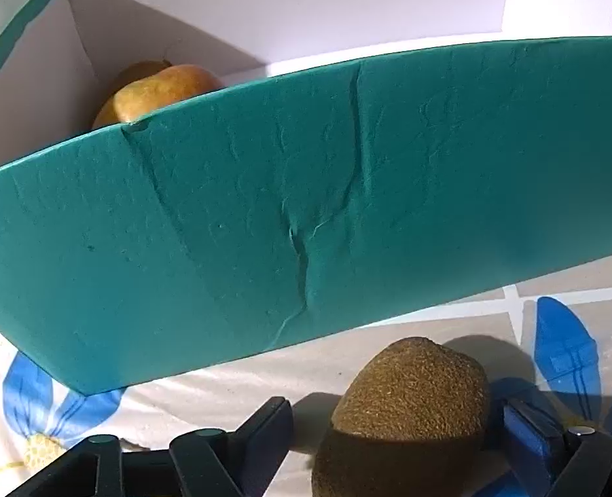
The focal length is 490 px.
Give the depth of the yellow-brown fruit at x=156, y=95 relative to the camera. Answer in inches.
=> around 7.3 inches
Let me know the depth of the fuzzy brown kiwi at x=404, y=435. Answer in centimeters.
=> around 11.4 centimeters
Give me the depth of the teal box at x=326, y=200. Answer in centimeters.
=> around 12.4 centimeters
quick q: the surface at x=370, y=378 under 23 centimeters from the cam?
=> yep
